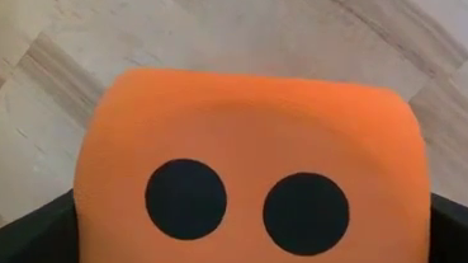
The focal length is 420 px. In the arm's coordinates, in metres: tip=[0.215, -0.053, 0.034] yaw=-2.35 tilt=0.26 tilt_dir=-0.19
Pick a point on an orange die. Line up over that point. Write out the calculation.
Orange die: pixel (253, 257)
Going straight down, the gripper lands at: (250, 213)
Error right in the picture ≈ 0.001 m
Error up in the picture ≈ -0.001 m
Picture right, in the arm's axes = (cos(yaw), sin(yaw)) = (cos(-2.35), sin(-2.35)) = (-0.703, -0.711)
Picture up, in the arm's axes = (-sin(yaw), cos(yaw)) = (0.711, -0.703)
Move = error right × picture right + error up × picture up = 0.001 × (-0.703, -0.711) + (-0.001) × (0.711, -0.703) = (-0.001, 0.000) m
Goal = tip + move = (0.215, -0.053) + (-0.001, 0.000) = (0.214, -0.053) m
Length of the move = √((-0.001)² + 0.000²) = 0.001 m
Lined up already (within 0.02 m)? 0.001 < 0.02, so yes
